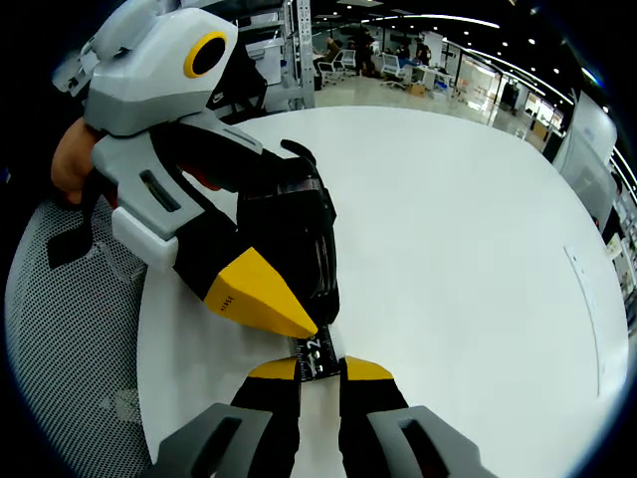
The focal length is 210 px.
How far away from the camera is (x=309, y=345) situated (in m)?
0.11

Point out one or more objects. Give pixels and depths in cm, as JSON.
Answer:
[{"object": "blade", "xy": [311, 352], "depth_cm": 10.8}, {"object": "black-and-yellow tape measure", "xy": [295, 224], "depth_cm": 9.4}]

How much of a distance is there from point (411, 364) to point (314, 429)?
0.258ft

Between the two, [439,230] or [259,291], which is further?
[439,230]

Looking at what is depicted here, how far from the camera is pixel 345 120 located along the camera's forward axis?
1.068 ft

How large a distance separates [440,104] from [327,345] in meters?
4.29

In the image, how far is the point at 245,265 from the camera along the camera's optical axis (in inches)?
2.98

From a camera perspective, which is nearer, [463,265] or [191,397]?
[191,397]

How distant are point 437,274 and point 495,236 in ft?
0.36

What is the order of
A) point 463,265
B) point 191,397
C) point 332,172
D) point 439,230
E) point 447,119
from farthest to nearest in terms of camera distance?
point 447,119 > point 332,172 > point 439,230 > point 463,265 > point 191,397

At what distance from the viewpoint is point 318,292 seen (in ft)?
0.35

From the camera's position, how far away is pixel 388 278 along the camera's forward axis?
15.8cm

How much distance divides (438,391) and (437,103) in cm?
426.2

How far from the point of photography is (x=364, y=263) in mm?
166

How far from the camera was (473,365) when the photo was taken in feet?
0.37

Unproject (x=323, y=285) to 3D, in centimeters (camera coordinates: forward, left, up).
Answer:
(10.5, -0.2, -1.6)

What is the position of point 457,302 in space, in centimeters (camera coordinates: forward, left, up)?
(14.3, -11.2, -4.0)

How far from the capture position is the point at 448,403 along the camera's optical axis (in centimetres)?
10.1
